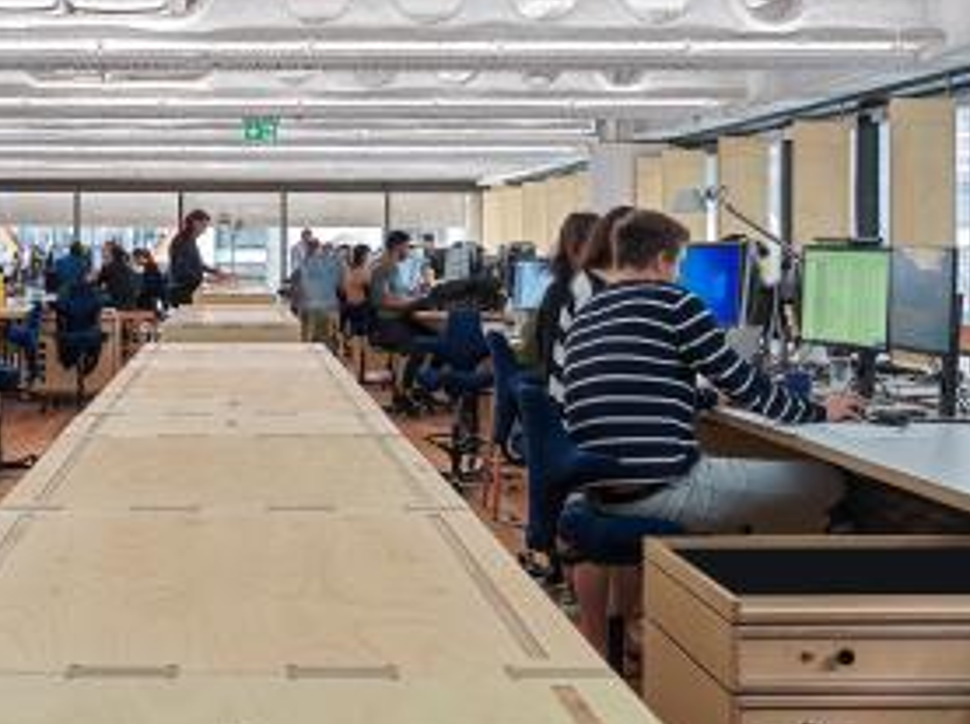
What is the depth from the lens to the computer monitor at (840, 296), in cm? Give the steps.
Opposite edges: (845, 242), (845, 346)
Real size across the line of sight ≈ 33.1 cm
Size in the image = 346 - 242 = 104 px
Focal length ≈ 1810 px
Depth = focal length * real size / size in the image = 1810 * 33.1 / 104 = 576.1 cm
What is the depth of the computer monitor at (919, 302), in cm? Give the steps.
Opposite edges: (927, 247), (924, 355)
Real size across the line of sight ≈ 31.3 cm
Size in the image = sqrt((927 - 924)^2 + (355 - 247)^2) = 108 px
Depth = focal length * real size / size in the image = 1810 * 31.3 / 108 = 524.6 cm
